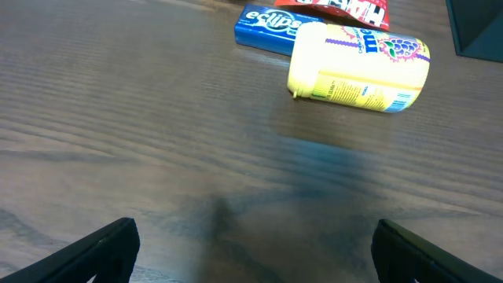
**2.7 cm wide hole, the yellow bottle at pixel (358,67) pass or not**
No

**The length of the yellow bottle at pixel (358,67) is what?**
9.3 cm

